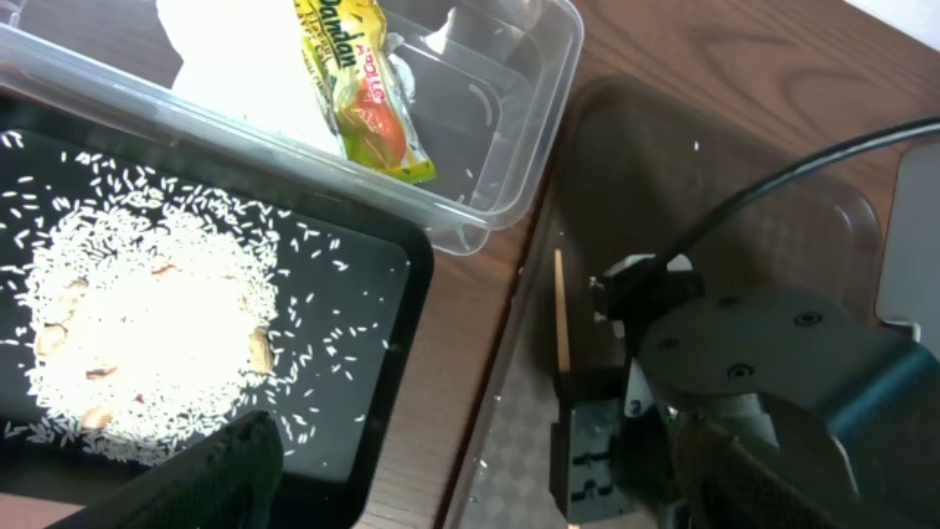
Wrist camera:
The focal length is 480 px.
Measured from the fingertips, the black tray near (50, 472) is 29.7 cm away.
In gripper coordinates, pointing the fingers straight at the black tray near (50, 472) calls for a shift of 23.3 cm to the left and 14.5 cm down.
